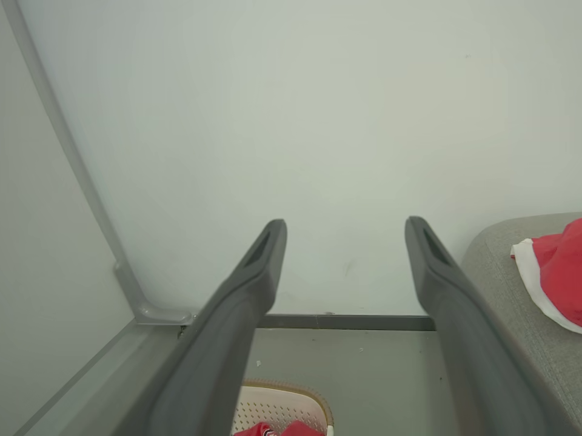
**Question:** Distance of the spot at pixel (116, 323) from the lens?
**Answer:** 82.6 centimeters

**Question:** In the actual world, the spot at pixel (578, 224) is how far from the spot at pixel (425, 246)?
**Answer:** 31.9 centimeters

**Question:** In this photo, does the spot at pixel (94, 328) lie less than 100 centimeters from the point the shot was taken from? Write 1 for yes and 0 for no.
**Answer:** 1

**Question:** Does the camera see the spot at pixel (568, 77) at a greater distance than the spot at pixel (425, 246)? Write 1 for yes and 0 for no.
**Answer:** 1

